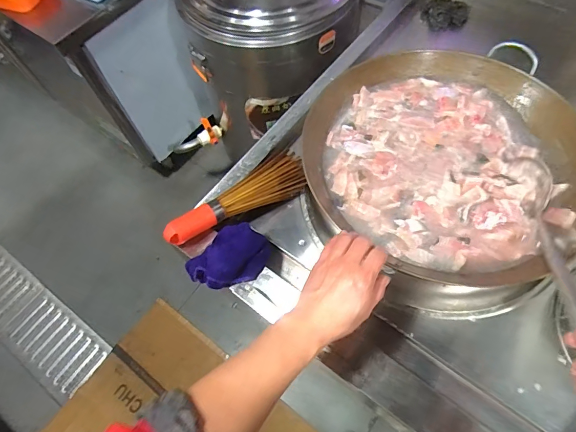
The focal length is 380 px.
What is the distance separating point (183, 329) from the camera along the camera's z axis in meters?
1.44

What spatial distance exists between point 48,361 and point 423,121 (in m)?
1.57

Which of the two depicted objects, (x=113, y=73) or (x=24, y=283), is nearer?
(x=113, y=73)

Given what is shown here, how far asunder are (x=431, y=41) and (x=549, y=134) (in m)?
0.51

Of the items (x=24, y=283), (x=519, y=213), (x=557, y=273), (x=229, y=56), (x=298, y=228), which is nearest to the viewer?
(x=557, y=273)

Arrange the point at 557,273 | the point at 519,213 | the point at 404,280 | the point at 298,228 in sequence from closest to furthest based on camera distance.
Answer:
the point at 557,273, the point at 519,213, the point at 404,280, the point at 298,228

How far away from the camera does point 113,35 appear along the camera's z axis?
1205mm

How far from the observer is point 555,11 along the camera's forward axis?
997 mm

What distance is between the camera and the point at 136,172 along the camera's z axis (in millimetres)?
1742

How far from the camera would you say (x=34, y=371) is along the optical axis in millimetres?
1424

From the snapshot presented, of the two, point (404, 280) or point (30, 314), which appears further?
point (30, 314)

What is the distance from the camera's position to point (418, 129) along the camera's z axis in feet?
2.39

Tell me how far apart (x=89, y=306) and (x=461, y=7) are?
165.2 cm

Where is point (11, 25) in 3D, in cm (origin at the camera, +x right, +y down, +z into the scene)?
(-153.4, -105.4, 210.3)

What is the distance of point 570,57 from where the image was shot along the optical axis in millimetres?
979

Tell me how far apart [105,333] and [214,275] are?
3.632 ft

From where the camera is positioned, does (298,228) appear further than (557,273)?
Yes

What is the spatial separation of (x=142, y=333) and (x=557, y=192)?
1391 millimetres

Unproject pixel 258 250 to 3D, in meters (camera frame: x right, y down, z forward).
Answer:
(-0.054, 0.063, 0.690)

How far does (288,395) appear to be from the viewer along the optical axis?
1.38 meters

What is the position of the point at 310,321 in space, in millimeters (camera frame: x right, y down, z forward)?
(25, 118, 425)

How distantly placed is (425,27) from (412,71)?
1.252 feet

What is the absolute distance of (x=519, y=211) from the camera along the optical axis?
61.6 cm
